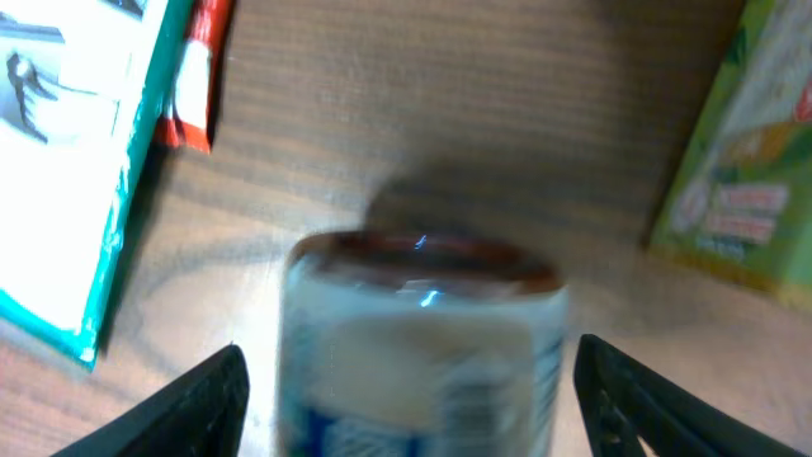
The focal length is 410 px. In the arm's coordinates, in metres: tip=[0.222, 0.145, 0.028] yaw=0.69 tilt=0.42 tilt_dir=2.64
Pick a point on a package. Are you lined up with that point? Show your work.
Package: at (733, 224)
Spot straight below the gripper: (422, 326)
Error right in the image ≈ 0.071 m
Error up in the image ≈ 0.036 m
Image right, in the arm's axes = (cos(yaw), sin(yaw)) = (cos(0.69), sin(0.69)) = (0.771, 0.637)
Image up, in the arm's axes = (-sin(yaw), cos(yaw)) = (-0.637, 0.771)
Move = error right × image right + error up × image up = 0.071 × (0.771, 0.637) + 0.036 × (-0.637, 0.771) = (0.032, 0.073) m
Goal = tip + move = (0.222, 0.145) + (0.032, 0.073) = (0.254, 0.218) m
Length of the move = √(0.032² + 0.073²) = 0.080 m
Lined up (within 0.02 m)? 0.080 ≥ 0.02, so no
